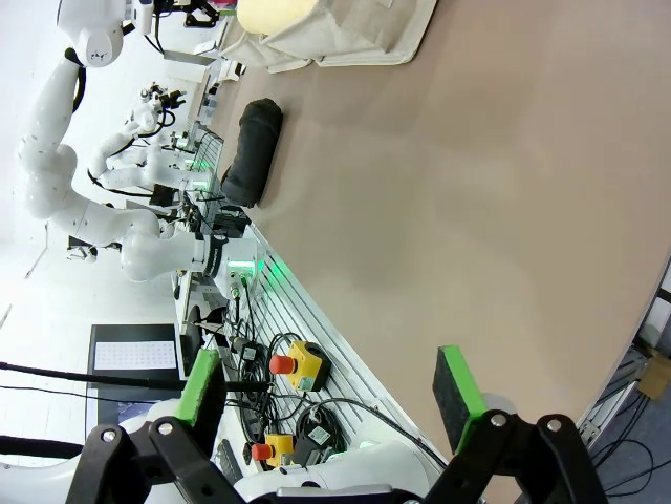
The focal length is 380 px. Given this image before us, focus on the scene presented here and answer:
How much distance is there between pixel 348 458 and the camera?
0.46 metres

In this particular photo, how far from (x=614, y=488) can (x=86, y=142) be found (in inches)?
231.69

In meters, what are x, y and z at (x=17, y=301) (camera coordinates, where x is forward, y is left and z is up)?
(3.322, 3.760, -0.497)

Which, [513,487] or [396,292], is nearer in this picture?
[513,487]

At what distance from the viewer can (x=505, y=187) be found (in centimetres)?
26.7

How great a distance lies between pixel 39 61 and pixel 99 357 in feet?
15.71

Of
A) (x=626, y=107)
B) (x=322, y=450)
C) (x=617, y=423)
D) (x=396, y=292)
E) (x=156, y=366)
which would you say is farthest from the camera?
(x=156, y=366)

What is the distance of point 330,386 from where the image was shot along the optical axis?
69.7 centimetres

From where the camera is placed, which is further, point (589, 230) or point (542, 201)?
point (542, 201)

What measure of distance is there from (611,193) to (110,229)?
3.386ft

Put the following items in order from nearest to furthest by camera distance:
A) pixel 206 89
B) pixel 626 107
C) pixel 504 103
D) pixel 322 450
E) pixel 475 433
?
pixel 475 433 < pixel 626 107 < pixel 504 103 < pixel 322 450 < pixel 206 89

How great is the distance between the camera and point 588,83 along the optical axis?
20.4 cm

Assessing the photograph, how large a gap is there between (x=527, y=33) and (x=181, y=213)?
276.0cm

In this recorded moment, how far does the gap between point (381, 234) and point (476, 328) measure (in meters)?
0.15

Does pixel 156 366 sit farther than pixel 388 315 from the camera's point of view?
Yes

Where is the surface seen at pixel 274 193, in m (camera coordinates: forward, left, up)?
(0.682, 0.114, 0.120)

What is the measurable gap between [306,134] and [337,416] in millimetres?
496

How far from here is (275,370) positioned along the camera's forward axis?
26.89 inches

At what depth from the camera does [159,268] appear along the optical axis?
0.95m

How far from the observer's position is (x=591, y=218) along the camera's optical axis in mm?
204

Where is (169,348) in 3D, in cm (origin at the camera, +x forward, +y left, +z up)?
(129.3, 61.9, -32.7)

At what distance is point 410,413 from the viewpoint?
32.0 cm

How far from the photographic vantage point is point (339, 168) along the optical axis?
489 millimetres
